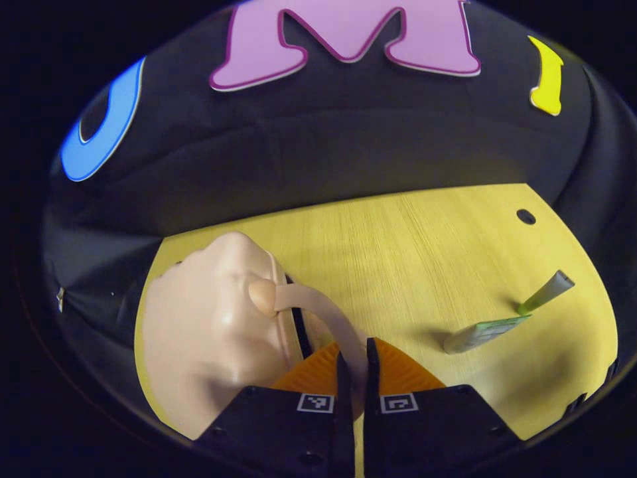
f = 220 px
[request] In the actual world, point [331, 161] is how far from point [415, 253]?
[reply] Roughly 23 cm in a straight line.
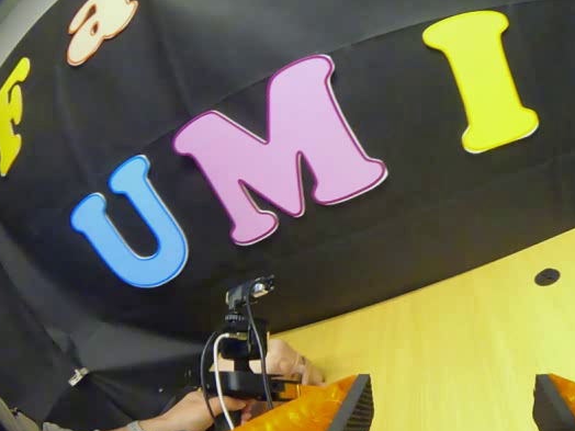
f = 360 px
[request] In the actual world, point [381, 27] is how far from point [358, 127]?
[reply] Roughly 22 cm in a straight line.
